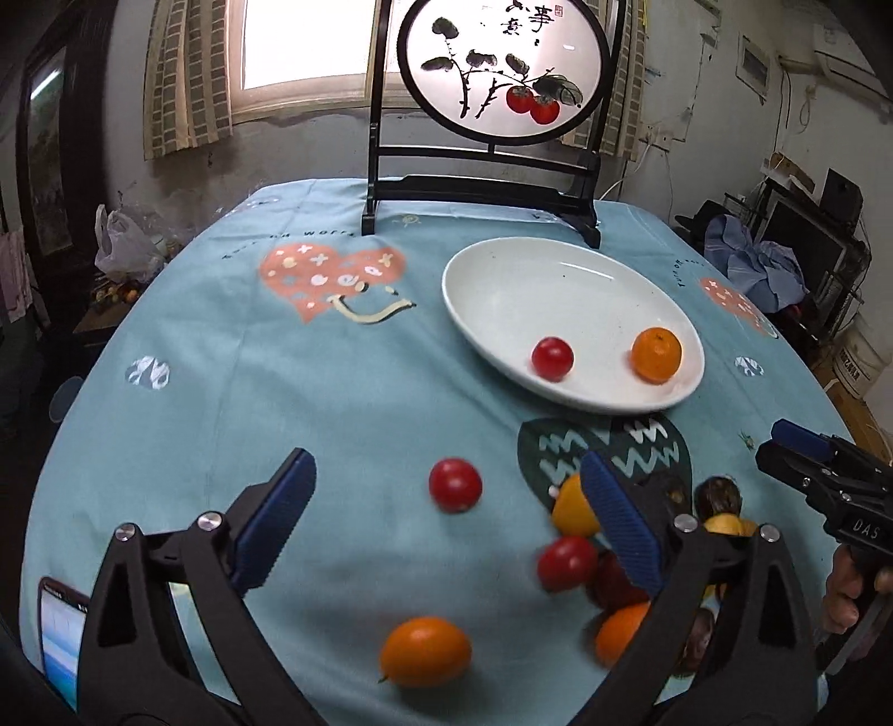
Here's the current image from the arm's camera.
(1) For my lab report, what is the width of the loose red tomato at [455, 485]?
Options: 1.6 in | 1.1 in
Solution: 1.1 in
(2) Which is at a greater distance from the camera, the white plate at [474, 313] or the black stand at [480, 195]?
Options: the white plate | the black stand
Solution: the black stand
